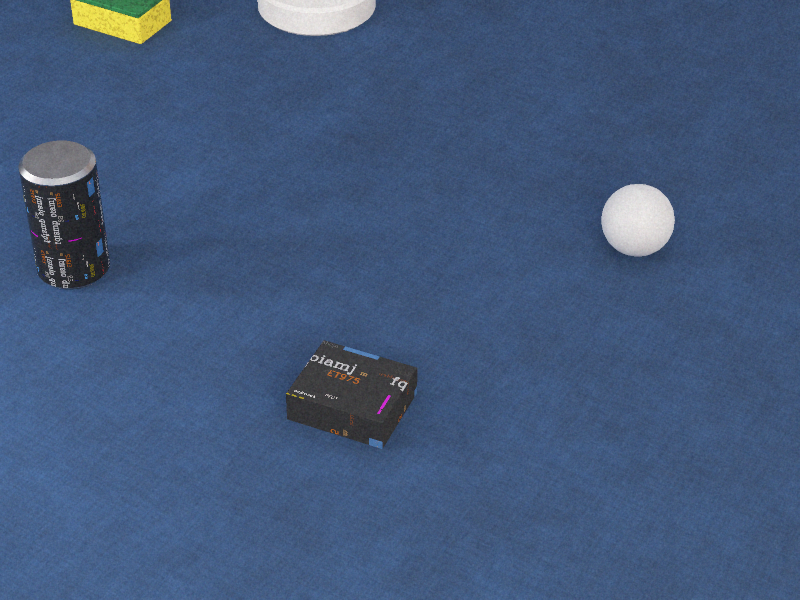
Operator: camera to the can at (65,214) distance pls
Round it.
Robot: 1.4 m.
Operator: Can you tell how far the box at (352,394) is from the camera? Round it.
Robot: 1.3 m.
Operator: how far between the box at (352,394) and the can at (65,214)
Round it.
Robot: 0.3 m.
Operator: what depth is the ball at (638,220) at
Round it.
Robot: 1.4 m.
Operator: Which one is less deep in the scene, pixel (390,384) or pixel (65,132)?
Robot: Pixel (390,384).
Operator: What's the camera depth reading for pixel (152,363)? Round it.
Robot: 1.3 m.
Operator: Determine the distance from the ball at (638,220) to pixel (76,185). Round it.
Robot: 0.5 m.
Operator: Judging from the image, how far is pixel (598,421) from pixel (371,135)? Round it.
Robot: 0.5 m.
